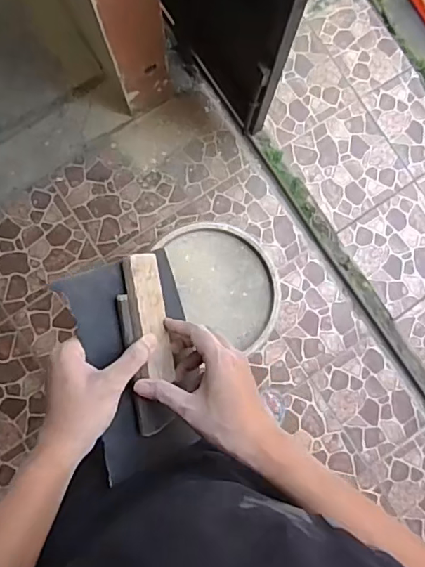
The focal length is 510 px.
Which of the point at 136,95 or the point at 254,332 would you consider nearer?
the point at 254,332

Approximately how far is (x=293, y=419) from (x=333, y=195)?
2.137 ft

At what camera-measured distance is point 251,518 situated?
359mm

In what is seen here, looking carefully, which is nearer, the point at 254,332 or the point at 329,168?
the point at 254,332

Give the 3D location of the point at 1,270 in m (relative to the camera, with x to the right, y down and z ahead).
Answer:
(-0.587, -0.038, 1.429)

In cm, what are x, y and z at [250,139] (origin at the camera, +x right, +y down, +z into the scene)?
(11.2, -42.5, 148.7)

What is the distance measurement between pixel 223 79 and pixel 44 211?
64.5cm

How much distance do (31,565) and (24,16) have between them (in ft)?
4.794

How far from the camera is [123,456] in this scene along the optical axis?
0.536 metres

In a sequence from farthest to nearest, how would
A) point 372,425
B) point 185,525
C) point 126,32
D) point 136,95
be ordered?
point 372,425 → point 136,95 → point 126,32 → point 185,525

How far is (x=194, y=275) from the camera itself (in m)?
1.080

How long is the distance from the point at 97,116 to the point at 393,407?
3.850ft

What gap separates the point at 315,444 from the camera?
4.741 ft

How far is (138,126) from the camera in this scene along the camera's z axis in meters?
1.457

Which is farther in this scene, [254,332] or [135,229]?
[135,229]

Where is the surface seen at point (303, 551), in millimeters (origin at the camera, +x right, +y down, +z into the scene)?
(57, 167, 328)

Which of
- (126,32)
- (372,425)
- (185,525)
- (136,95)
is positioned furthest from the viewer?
(372,425)

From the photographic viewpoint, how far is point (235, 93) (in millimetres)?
1483

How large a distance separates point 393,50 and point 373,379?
1.004m

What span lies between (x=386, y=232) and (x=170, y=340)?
1118mm

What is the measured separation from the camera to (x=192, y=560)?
1.025 feet

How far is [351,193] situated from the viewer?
1505 millimetres

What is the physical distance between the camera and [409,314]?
1.493 m
